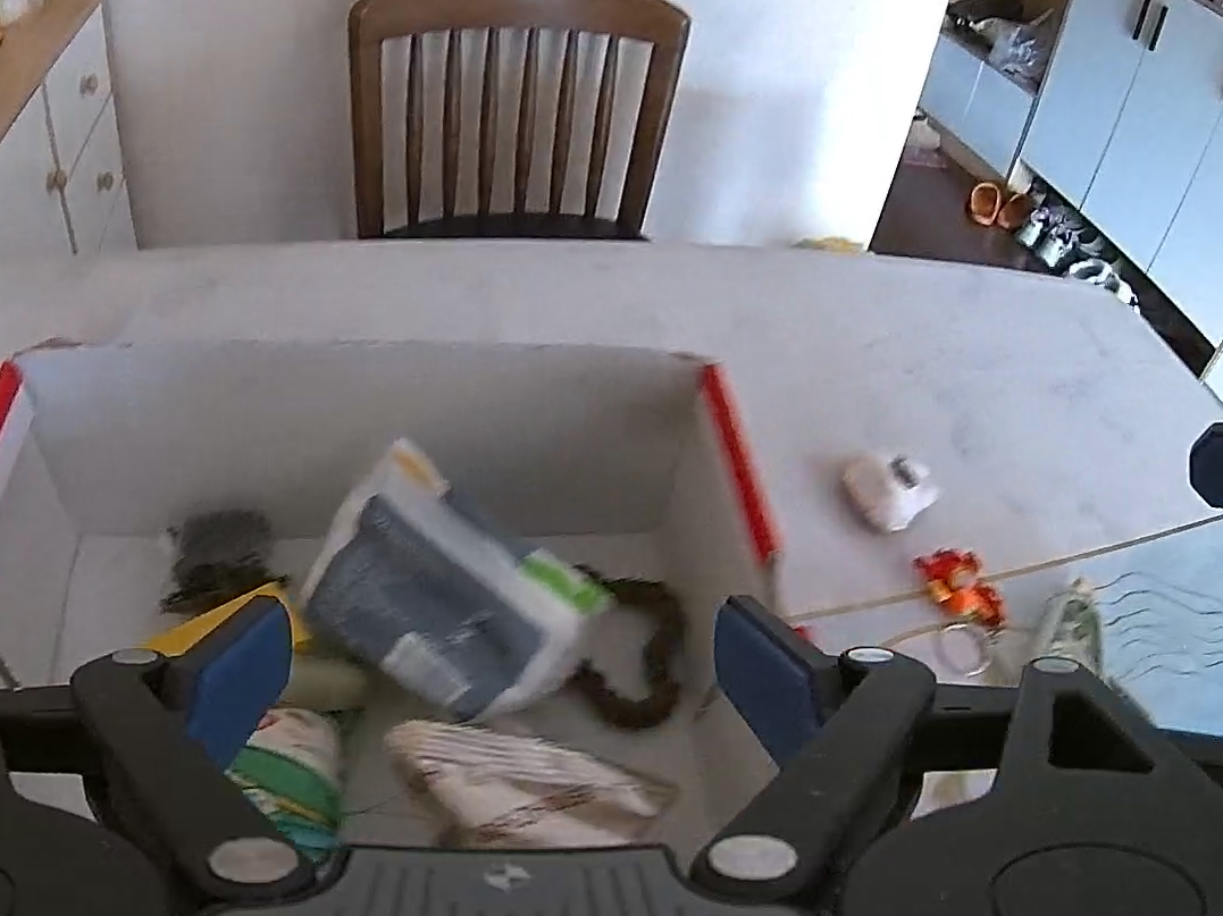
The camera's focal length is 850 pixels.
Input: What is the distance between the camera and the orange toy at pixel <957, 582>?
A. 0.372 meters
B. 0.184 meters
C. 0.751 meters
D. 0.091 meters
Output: A
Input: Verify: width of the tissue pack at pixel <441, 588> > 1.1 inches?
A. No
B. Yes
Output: B
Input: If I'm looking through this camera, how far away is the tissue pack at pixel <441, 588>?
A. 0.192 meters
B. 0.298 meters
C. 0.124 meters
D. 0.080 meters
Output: B
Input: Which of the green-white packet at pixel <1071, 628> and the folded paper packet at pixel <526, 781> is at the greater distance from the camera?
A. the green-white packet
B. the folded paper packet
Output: A
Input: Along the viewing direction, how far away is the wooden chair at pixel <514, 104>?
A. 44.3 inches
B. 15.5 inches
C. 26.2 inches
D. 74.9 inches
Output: A
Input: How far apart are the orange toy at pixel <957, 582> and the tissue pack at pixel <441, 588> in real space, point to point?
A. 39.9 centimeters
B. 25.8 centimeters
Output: B
